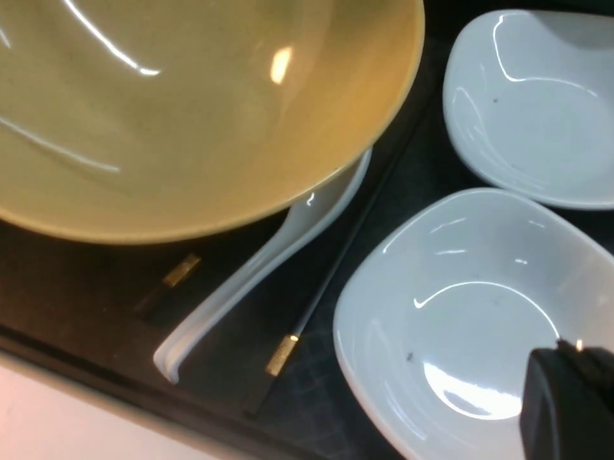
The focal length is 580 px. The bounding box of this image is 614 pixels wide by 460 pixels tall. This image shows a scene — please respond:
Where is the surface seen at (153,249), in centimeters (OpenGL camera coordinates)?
(-7.7, -1.0, -30.0)

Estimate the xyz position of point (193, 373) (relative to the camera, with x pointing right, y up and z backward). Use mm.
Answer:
(-51, -65, -268)

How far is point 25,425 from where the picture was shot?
26.4cm

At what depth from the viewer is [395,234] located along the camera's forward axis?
260 millimetres

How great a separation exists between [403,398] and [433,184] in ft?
0.397

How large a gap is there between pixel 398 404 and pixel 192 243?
0.435 feet

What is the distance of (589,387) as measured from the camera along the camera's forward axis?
8.9 cm

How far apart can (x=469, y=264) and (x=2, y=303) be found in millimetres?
223

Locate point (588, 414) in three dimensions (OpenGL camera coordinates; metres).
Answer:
(0.042, -0.027, -0.083)

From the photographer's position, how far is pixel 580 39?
1.066ft

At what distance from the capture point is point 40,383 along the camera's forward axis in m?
0.273

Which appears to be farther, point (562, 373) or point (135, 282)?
point (135, 282)

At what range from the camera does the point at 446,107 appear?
0.296 meters

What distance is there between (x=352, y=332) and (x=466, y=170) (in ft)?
0.401

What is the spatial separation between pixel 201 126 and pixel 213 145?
1.5 centimetres

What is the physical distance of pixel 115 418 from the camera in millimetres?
263

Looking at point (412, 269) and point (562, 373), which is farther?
point (412, 269)

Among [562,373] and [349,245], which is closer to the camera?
[562,373]

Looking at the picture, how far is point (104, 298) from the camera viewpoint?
289mm

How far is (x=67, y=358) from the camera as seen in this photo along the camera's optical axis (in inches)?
10.86

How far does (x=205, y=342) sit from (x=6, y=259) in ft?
0.368
